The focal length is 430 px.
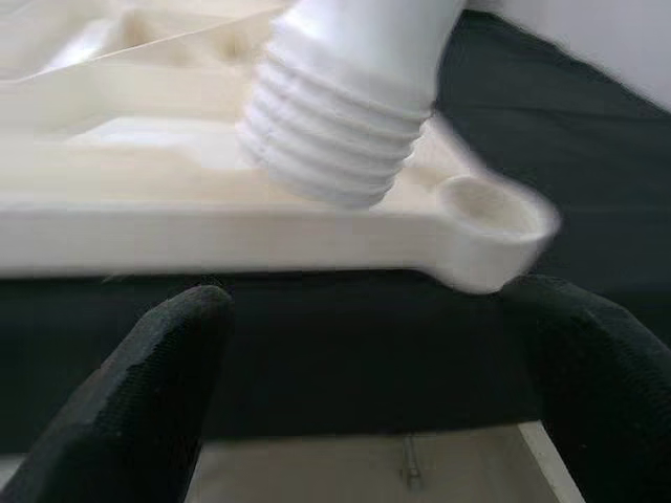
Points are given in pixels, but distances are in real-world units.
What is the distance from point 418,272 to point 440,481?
0.783 meters

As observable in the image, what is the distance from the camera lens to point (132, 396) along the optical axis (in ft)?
0.202

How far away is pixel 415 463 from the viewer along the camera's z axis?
0.829 metres

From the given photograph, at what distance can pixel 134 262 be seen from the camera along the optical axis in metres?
0.156

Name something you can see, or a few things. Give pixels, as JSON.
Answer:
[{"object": "empty round socket", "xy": [488, 215]}]

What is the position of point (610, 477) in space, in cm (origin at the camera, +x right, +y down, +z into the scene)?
(4.2, 3.5, 6.6)

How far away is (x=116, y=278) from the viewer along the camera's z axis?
158 mm

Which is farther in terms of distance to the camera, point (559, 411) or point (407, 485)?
point (407, 485)

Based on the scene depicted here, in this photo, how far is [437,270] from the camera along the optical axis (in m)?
0.184

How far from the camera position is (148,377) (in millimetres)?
65

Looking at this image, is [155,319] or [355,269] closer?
[155,319]

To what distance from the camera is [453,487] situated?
2.653 ft

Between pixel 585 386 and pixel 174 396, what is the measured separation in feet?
0.225

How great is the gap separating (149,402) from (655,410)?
73 millimetres

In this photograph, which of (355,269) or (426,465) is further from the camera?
(426,465)

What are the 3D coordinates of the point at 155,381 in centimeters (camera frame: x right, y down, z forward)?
(-2.8, 2.0, 6.6)

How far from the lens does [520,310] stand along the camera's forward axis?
8.8cm

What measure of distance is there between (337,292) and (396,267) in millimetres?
32
